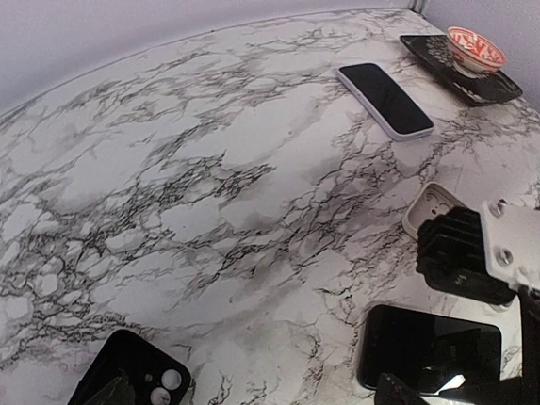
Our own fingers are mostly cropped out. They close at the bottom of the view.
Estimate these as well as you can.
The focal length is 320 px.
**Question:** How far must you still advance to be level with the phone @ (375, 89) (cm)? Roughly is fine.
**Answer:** 36 cm.

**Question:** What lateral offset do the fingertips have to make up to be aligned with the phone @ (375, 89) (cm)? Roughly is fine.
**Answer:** 16 cm right.

